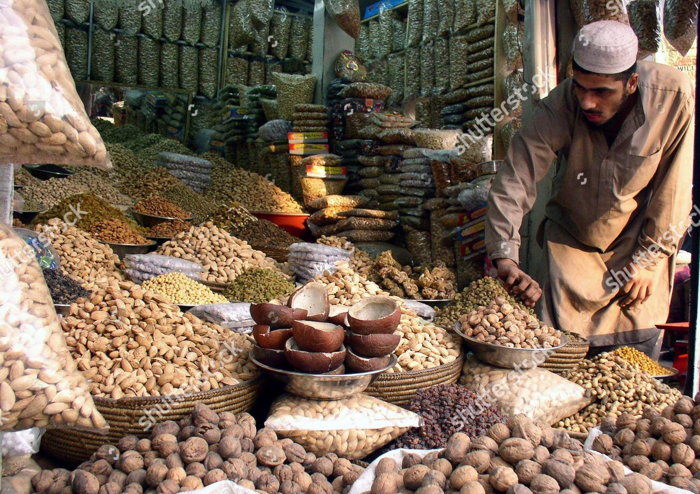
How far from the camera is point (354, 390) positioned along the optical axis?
1531 millimetres

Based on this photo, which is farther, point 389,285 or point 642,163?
point 389,285

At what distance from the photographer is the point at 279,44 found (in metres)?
6.83

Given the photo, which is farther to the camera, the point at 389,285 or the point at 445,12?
the point at 445,12

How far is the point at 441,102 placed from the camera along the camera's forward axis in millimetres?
4625

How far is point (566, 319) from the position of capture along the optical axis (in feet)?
7.67

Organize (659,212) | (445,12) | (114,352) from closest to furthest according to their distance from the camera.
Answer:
1. (114,352)
2. (659,212)
3. (445,12)

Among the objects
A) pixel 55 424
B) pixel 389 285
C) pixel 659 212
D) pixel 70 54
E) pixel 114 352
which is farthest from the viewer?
pixel 70 54

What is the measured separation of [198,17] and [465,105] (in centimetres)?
370

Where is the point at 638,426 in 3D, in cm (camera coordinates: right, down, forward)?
(68, 42, 139)

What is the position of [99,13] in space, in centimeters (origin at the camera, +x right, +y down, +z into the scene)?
(-253, -236, 594)

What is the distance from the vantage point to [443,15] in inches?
179

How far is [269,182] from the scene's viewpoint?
190 inches

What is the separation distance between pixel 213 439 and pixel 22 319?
494mm

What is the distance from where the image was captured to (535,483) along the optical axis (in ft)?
3.51

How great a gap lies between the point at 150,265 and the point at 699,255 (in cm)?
202

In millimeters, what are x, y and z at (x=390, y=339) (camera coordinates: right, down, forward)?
(108, 245, 1562)

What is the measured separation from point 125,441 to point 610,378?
1480mm

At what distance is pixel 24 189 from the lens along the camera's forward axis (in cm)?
360

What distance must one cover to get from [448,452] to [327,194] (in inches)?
123

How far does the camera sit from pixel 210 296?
2373 mm

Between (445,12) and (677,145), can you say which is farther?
(445,12)

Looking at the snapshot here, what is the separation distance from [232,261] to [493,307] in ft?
4.43
